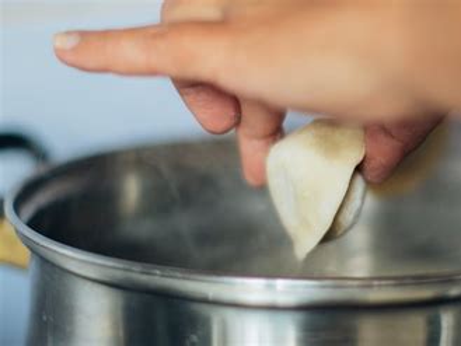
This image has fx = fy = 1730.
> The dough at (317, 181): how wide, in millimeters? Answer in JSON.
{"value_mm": 38}
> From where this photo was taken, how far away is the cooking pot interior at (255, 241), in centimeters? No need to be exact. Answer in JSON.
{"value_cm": 76}
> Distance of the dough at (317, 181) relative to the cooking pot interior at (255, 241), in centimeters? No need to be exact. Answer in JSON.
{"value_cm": 11}
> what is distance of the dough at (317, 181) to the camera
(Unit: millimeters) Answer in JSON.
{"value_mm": 659}
